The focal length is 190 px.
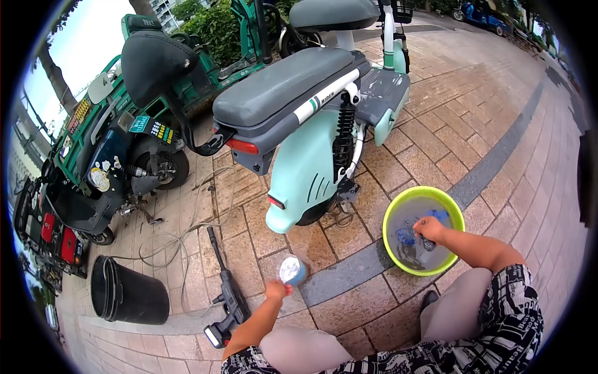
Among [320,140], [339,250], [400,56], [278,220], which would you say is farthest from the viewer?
[400,56]

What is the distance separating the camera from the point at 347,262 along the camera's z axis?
0.677 meters

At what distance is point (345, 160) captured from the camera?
1.721 feet

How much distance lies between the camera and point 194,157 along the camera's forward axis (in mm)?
1355

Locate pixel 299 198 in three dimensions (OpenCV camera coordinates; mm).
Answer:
(-5, 50, 495)

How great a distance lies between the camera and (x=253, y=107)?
0.862 feet

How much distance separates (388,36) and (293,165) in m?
0.836

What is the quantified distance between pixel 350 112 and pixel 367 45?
6.623 ft

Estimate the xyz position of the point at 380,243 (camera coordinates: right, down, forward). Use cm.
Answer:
(31.1, 25.2, 68.4)

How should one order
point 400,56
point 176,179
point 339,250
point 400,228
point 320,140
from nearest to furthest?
point 320,140 → point 400,228 → point 339,250 → point 400,56 → point 176,179

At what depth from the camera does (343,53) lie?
37.1 centimetres

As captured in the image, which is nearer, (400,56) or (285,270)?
(285,270)

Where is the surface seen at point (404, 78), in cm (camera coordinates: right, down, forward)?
(53.4, -52.0, 78.5)

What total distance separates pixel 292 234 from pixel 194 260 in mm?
573

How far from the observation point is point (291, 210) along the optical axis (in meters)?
0.506

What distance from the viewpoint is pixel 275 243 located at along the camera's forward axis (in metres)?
0.799

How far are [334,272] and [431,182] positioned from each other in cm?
59.5

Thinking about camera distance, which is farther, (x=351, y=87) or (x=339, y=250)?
(x=339, y=250)

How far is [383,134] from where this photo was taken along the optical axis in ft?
2.071

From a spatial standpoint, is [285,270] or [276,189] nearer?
[276,189]

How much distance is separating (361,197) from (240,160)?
58.3 cm

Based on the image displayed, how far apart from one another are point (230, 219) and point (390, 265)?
2.545ft

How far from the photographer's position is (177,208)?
108.6 cm
